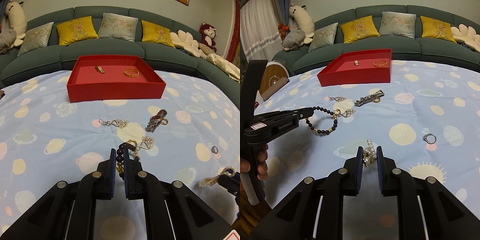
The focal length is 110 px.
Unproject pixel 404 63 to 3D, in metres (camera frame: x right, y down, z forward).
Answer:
(0.179, -0.234, 0.399)

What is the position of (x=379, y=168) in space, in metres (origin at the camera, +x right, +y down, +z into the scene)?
(0.016, 0.040, 0.086)

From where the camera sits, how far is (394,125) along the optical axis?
8.18 inches

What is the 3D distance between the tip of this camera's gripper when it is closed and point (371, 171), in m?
0.05

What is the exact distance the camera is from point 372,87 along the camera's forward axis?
31.1cm

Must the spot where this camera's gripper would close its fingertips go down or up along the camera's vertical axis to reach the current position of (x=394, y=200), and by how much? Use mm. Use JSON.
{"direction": "down", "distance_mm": 73}

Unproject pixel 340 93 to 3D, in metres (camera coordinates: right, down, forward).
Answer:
(-0.058, -0.079, 0.326)

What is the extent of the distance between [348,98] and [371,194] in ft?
0.77

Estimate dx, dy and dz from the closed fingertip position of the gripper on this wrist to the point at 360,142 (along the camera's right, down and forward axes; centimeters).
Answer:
(-1.1, 0.3, 7.0)

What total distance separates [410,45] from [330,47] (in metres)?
0.84

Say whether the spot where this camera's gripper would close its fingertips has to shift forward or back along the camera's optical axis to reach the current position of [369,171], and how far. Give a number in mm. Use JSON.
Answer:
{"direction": "forward", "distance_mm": 30}

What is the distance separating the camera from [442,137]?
164 millimetres

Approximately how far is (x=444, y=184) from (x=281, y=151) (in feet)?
1.10

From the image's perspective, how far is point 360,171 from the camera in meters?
0.08

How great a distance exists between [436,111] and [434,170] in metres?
0.13

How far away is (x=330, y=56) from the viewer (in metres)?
0.98

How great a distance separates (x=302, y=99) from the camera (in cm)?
36.5

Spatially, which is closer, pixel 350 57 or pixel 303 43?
pixel 350 57

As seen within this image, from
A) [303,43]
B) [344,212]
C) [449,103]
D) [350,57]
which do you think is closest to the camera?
[344,212]

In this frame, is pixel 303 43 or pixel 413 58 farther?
pixel 303 43

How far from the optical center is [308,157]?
0.20 metres

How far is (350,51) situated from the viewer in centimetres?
92.4

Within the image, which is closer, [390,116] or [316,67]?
[390,116]

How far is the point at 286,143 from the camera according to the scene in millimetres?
235

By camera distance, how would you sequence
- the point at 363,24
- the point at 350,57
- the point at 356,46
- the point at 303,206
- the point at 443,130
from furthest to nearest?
1. the point at 363,24
2. the point at 356,46
3. the point at 350,57
4. the point at 443,130
5. the point at 303,206

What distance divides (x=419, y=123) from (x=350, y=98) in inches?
7.15

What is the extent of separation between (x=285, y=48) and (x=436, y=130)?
5.448 feet
